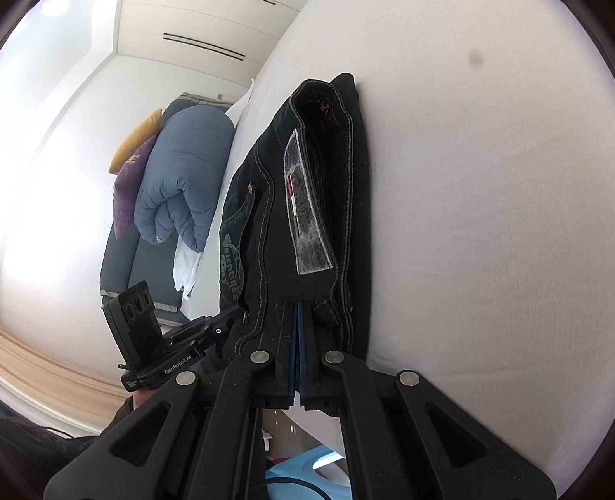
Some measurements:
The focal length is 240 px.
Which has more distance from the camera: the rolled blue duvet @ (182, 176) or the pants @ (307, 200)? The rolled blue duvet.
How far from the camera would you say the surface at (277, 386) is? 6.7 cm.
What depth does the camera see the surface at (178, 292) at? 161.1 cm.
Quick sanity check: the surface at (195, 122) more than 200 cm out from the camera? No.
